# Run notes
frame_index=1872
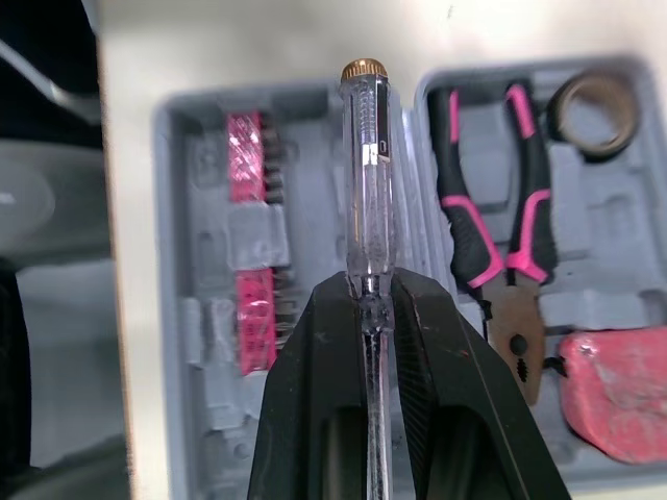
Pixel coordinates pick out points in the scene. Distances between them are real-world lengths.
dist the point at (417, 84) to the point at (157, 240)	160 millimeters
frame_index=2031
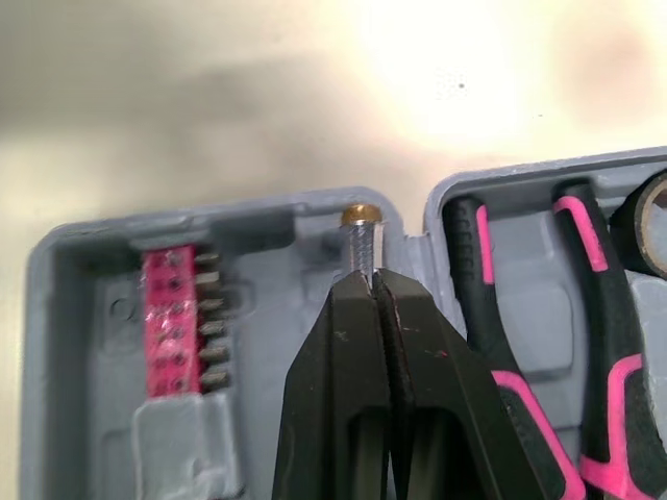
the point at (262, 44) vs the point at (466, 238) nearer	The point at (466, 238)
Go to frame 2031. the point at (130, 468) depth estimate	126 millimeters
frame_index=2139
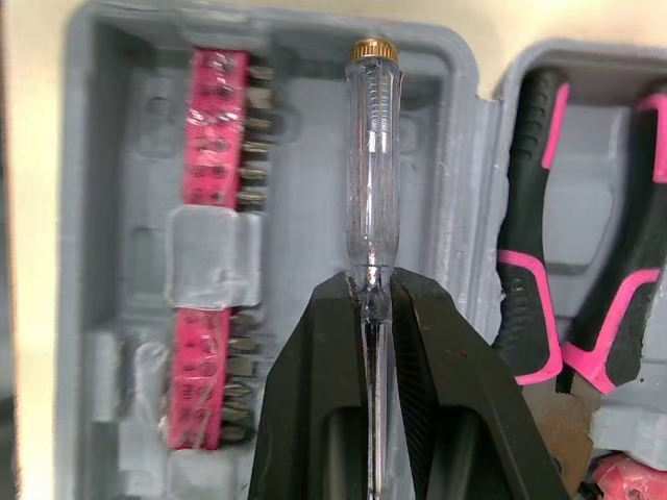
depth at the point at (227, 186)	123 millimeters
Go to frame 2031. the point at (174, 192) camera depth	154 millimeters
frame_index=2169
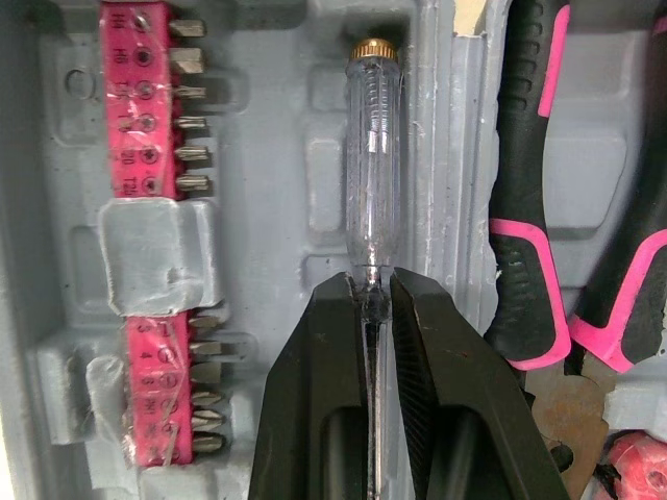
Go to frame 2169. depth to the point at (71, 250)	118 millimeters
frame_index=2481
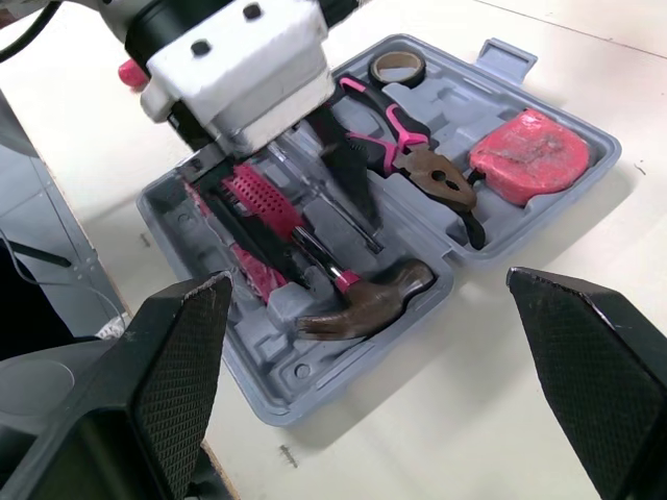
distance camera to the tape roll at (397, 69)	326 millimeters
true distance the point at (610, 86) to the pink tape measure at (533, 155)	119 millimeters
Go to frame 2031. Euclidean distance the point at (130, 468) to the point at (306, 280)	80 millimeters
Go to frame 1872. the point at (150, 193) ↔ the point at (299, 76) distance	100 millimeters
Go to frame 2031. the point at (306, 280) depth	140 millimeters
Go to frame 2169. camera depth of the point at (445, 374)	62 millimeters
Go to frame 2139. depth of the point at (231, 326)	133 millimeters
